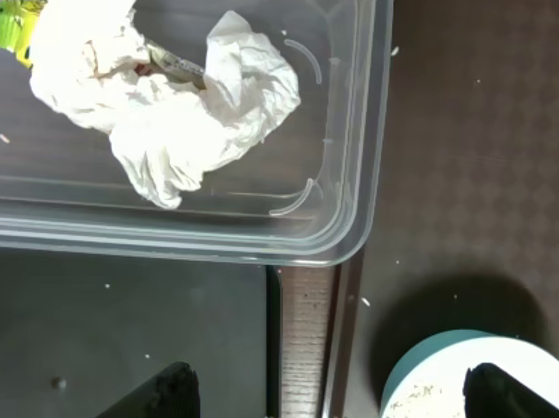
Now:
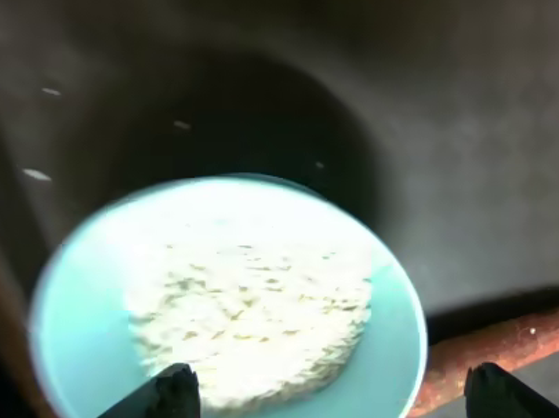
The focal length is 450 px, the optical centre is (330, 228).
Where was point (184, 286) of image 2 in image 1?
[427, 389]
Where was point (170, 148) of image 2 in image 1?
[445, 308]
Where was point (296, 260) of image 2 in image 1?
hidden
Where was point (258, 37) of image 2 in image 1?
[510, 267]
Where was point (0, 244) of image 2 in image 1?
[323, 336]
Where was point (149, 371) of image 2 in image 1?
out of view
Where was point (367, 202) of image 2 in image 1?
hidden
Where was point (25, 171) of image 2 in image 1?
[362, 299]
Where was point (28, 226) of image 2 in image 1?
[346, 330]
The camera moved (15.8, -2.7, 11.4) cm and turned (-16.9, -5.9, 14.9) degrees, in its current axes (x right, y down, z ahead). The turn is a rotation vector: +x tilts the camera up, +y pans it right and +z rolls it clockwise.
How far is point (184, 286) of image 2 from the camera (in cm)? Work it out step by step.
Same point in image 1: (427, 389)
Lens distortion: small
Corrected for the turn = (427, 389) rotated by (16.9, 5.9, -14.9) degrees = (491, 219)
Disparity in x = 491 − 184 = 307 px
Pixels from centre = 491 − 330 = 161 px
Depth = (focal length × move right − pixels from centre × move ahead) / disparity = (450 × 15.8 − 161 × 11.4) / 307 = (7110 − 1835.4) / 307 = 5274.6 / 307 = 17.2 cm
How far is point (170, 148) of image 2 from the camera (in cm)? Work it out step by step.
Same point in image 1: (445, 308)
Lens distortion: small
Corrected for the turn = (445, 308) rotated by (16.9, 5.9, -14.9) degrees = (496, 136)
Disparity in x = 496 − 170 = 326 px
Pixels from centre = 496 − 330 = 166 px
Depth = (focal length × move right − pixels from centre × move ahead) / disparity = (450 × 15.8 − 166 × 11.4) / 326 = (7110 − 1892.4) / 326 = 5217.6 / 326 = 16.0 cm
